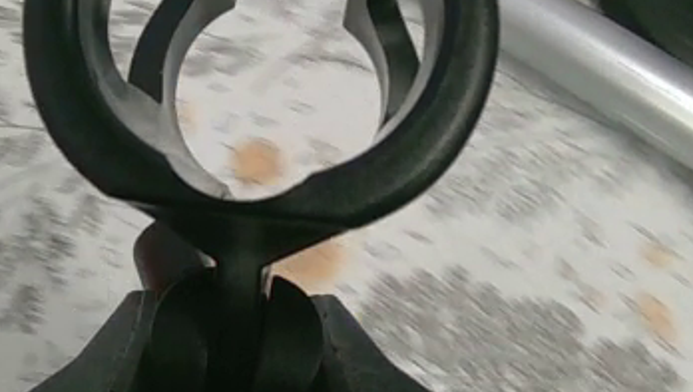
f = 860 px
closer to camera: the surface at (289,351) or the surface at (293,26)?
The surface at (289,351) is nearer the lens.
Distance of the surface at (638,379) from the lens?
33.4 cm from the camera.
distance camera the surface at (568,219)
Maybe 35.4 cm.
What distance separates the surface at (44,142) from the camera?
Looks like 30.8 cm.
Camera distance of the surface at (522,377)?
32.2 cm.
